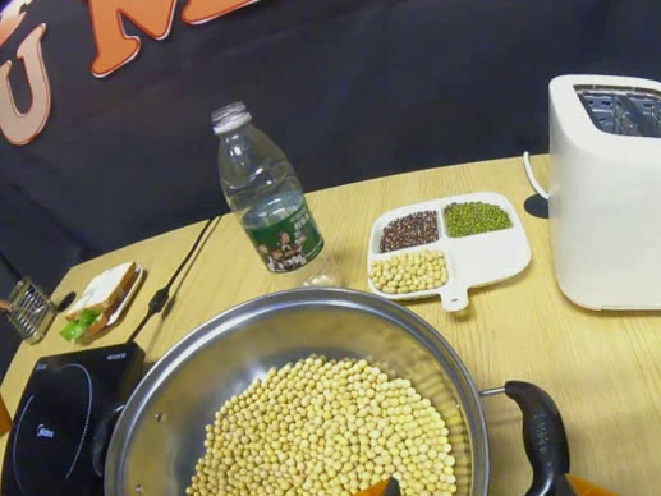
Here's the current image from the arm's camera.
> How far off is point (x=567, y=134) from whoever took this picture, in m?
Around 0.217 meters
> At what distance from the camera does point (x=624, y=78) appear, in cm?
Around 28.7 centimeters
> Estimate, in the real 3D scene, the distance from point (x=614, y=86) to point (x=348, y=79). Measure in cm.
Around 35.7 centimeters
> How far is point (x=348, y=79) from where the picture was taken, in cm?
Around 54.0 centimeters
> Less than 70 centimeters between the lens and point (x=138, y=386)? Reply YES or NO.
YES
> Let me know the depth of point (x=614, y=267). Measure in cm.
Around 22.2 centimeters
